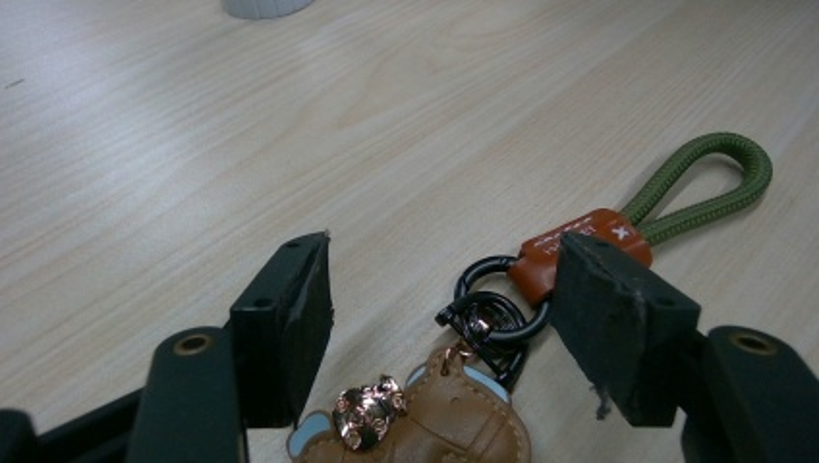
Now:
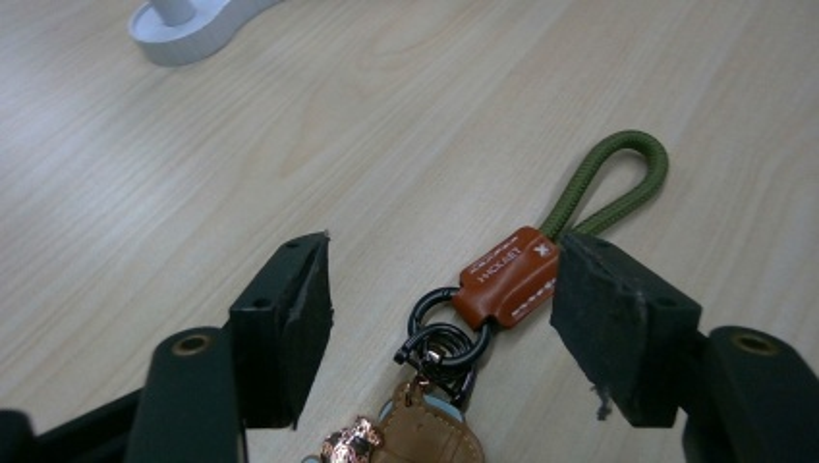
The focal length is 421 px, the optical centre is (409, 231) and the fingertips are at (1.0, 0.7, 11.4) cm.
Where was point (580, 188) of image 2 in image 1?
[664, 184]
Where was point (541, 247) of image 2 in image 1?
[621, 230]
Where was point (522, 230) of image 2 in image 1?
[598, 212]
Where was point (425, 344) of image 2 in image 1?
[473, 311]
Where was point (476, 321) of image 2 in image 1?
[535, 295]
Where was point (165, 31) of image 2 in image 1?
out of view
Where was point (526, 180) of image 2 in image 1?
[603, 169]
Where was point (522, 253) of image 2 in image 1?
[598, 232]
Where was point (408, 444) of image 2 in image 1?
[438, 417]
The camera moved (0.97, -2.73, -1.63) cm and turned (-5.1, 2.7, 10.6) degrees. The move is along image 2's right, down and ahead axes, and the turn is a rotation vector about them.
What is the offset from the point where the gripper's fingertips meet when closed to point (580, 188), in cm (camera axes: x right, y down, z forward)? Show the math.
Match in image 1: (664, 184)
Lens distortion: small
With the camera's turn undone = (664, 184) rotated by (5.1, -2.7, -10.6) degrees = (626, 103)
Parallax in y = 103 - 188 = -85 px
Pixels from centre = 103 - 231 = -128 px
Depth = (focal length · move down - pixels from centre · move ahead) / parallax = (421 · (-2.73) - (-128) · (-1.63)) / (-85) = (-1149.33 - 208.64) / (-85) = -1357.97 / (-85) = 16.0 cm
Right of the camera = (x - centre x) · depth / focal length = (580 - 409) · 16.0 / 421 = 6.5 cm
Down from the camera = (y - centre y) · depth / focal length = (188 - 231) · 16.0 / 421 = -1.6 cm
From the fingertips = (right, down, depth) - fingertips = (6.5, -1.6, 16.0) - (1.0, 0.7, 11.4) = (5.5, -2.3, 4.6) cm
Is that point where the fingertips would close? no
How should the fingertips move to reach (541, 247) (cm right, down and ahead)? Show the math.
Match in image 1: (621, 230)
Lens distortion: small
With the camera's turn undone = (621, 230) rotated by (5.1, -2.7, -10.6) degrees = (591, 156)
Parallax in y = 156 - 247 = -91 px
Pixels from centre = 156 - 231 = -75 px
Depth = (focal length · move down - pixels from centre · move ahead) / parallax = (421 · (-2.73) - (-75) · (-1.63)) / (-91) = (-1149.33 - 122.25) / (-91) = -1271.58 / (-91) = 14.0 cm
Right of the camera = (x - centre x) · depth / focal length = (541 - 409) · 14.0 / 421 = 4.4 cm
Down from the camera = (y - centre y) · depth / focal length = (247 - 231) · 14.0 / 421 = 0.5 cm
From the fingertips = (right, down, depth) - fingertips = (4.4, 0.5, 14.0) - (1.0, 0.7, 11.4) = (3.4, -0.2, 2.6) cm
Is that point where the fingertips would close? no
